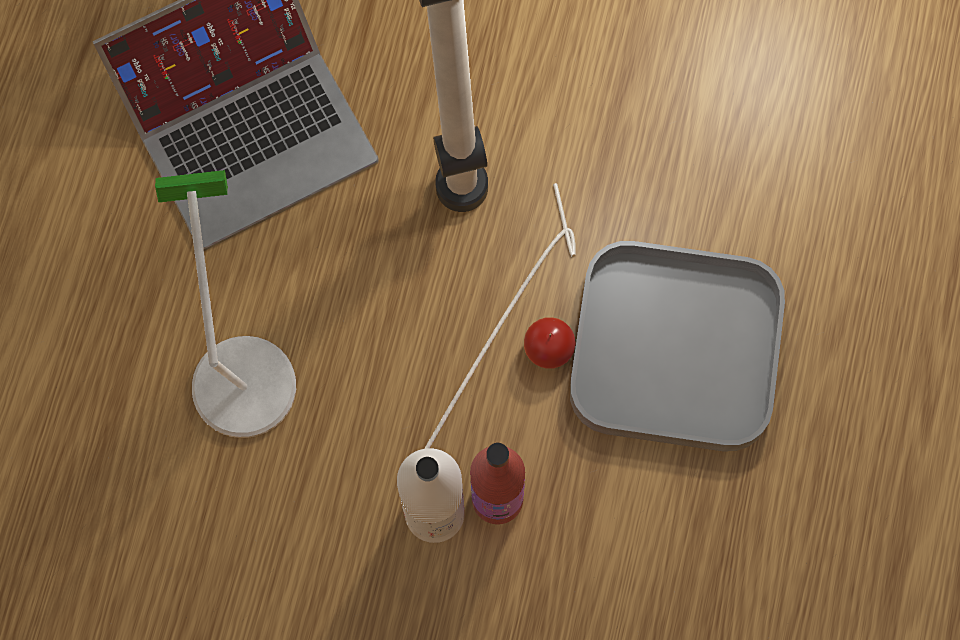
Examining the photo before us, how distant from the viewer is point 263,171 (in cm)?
290.2

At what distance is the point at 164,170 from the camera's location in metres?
2.90

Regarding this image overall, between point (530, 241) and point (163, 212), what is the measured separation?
1.863ft

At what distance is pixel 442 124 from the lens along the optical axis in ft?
8.73

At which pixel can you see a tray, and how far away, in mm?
(677,346), 2824 mm

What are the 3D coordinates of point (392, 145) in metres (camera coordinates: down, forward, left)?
(-0.272, 2.925, 0.136)

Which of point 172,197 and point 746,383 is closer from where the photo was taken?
point 172,197

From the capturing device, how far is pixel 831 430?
278.7 centimetres

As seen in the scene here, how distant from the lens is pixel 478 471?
8.391 feet

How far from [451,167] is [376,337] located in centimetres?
29.1

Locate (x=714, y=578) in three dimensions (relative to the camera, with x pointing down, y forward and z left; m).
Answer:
(0.375, 2.725, -0.340)

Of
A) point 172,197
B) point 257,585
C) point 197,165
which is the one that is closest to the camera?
point 172,197

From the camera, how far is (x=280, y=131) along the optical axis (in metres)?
2.92

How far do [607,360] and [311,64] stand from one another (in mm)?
664

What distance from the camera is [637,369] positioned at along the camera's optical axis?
110.79 inches

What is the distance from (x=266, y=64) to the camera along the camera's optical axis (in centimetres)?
293.0

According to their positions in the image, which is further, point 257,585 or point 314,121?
point 314,121

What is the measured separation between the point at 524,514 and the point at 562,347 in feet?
0.82
